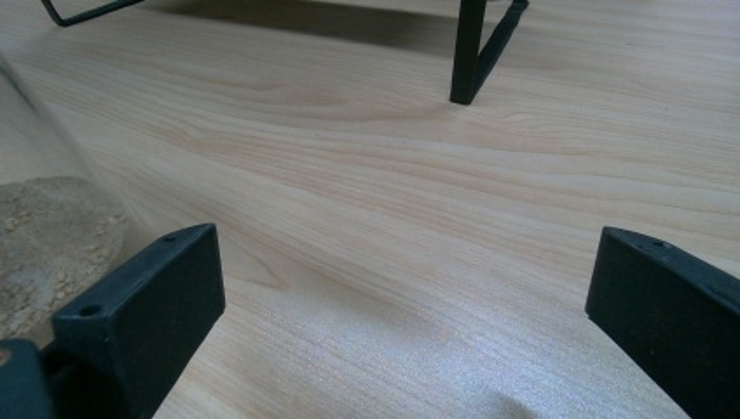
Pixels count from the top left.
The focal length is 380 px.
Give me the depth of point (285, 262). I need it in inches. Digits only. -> 5.6
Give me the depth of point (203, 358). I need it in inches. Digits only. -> 4.7
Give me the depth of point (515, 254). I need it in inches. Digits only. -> 5.6
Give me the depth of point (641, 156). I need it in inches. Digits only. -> 7.0
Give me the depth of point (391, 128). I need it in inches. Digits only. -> 7.7
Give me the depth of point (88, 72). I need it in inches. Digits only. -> 10.0
